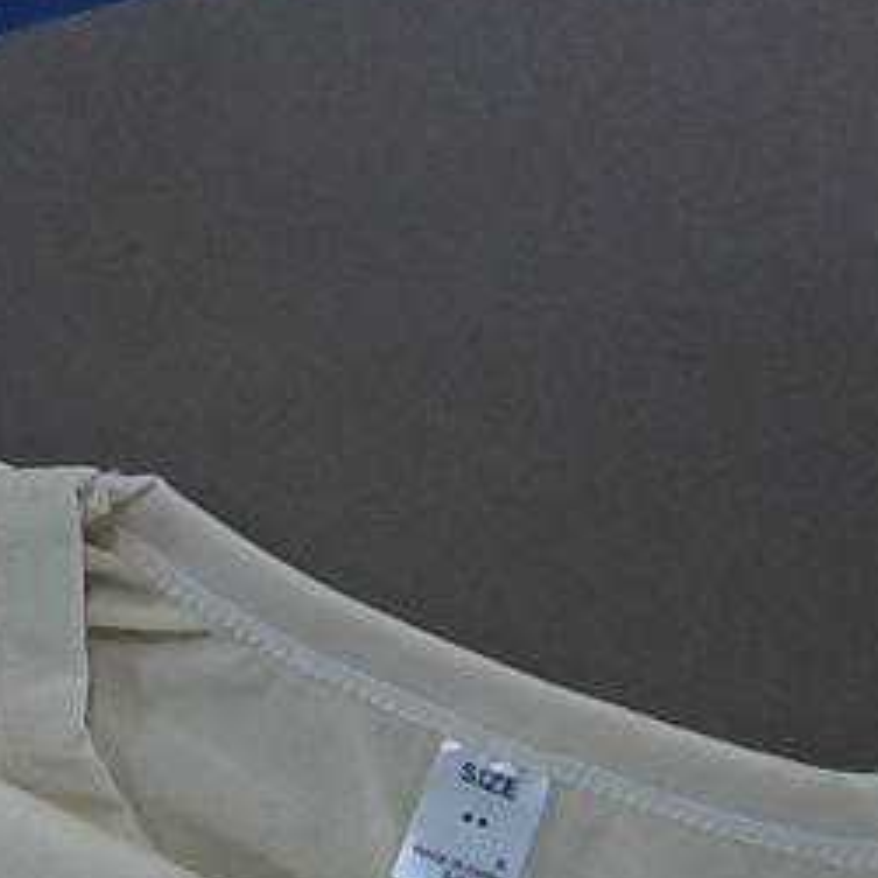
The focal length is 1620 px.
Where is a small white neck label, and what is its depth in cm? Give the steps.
Pixel: (463, 848)
Edge pixels: (418, 809), (526, 847)
Span in the image = sqrt((526 - 418)**2 + (847 - 809)**2) = 114 px
Physical span ~ 2.0 cm
Depth = focal length * physical span / span in the image = 1620 * 2.0 / 114 = 28.4 cm
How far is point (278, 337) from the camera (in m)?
0.287
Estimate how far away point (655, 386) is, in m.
0.278
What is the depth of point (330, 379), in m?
0.286
